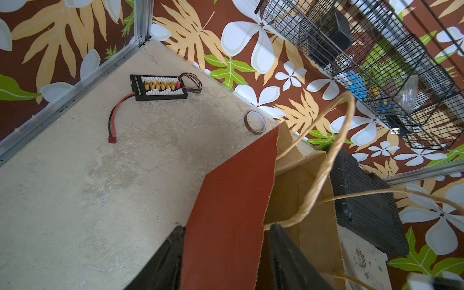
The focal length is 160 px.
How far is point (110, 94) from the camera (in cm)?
39.4
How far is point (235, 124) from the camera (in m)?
0.55
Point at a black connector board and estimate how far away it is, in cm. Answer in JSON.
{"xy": [163, 94], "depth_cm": 44.8}
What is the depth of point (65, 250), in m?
0.26
